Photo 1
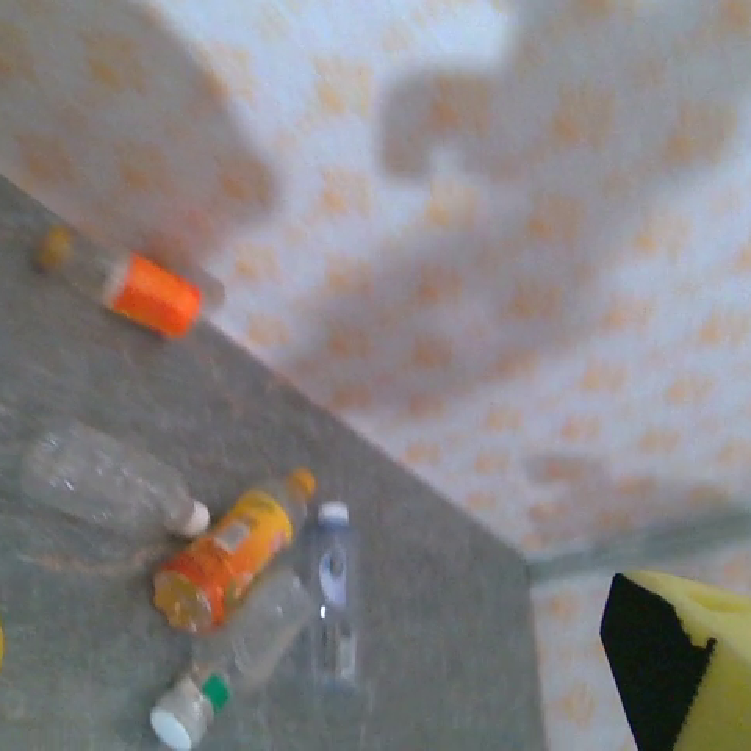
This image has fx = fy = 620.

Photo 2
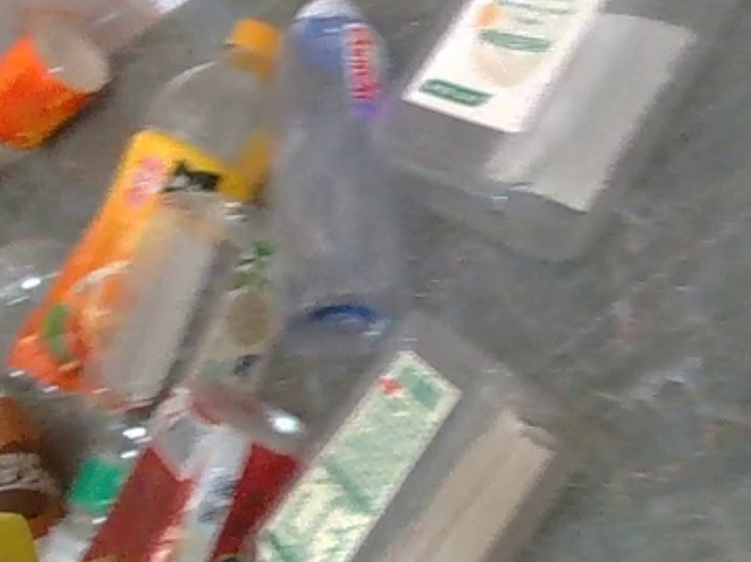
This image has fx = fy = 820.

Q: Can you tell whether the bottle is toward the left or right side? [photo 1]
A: left
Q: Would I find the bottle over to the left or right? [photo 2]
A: right
